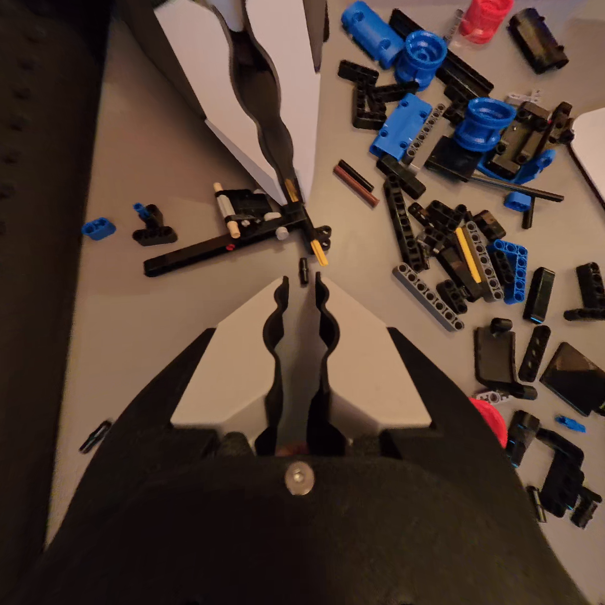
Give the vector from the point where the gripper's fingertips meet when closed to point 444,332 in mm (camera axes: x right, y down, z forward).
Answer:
(89, 34, 9)

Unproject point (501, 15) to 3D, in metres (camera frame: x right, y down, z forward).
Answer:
(0.155, -0.224, 0.198)

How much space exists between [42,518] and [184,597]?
0.495ft

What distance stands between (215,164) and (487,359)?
21.7cm

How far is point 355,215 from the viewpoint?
17.4cm

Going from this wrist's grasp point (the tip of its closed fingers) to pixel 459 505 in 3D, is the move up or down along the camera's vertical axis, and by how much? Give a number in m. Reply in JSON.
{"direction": "down", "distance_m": 0.052}

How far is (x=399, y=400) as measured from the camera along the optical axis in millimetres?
69

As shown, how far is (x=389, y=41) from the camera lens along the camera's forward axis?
195 mm

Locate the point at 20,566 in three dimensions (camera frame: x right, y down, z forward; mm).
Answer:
(-125, 117, 113)

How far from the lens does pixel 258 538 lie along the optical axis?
0.042 m

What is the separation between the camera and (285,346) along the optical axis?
0.152 metres

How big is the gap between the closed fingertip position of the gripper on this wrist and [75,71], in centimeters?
19.9

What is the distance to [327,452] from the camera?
0.141 metres

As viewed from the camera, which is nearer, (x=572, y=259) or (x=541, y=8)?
(x=572, y=259)

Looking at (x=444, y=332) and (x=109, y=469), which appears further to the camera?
(x=444, y=332)

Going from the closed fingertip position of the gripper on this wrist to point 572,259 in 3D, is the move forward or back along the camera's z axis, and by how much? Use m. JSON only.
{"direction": "forward", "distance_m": 0.026}

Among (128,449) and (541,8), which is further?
(541,8)

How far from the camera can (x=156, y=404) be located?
2.62 inches

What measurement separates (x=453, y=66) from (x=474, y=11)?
4.8cm

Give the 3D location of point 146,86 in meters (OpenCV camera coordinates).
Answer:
(-0.112, -0.155, 0.181)

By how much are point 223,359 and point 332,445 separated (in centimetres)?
9.7

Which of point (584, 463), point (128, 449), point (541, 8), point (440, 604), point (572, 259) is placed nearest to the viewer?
point (440, 604)

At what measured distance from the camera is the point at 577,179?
193mm

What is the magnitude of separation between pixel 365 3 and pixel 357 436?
303mm

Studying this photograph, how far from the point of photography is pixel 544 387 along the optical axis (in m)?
0.158

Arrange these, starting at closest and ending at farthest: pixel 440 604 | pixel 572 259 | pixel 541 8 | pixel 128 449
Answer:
pixel 440 604
pixel 128 449
pixel 572 259
pixel 541 8

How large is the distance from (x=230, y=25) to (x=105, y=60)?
0.119 metres
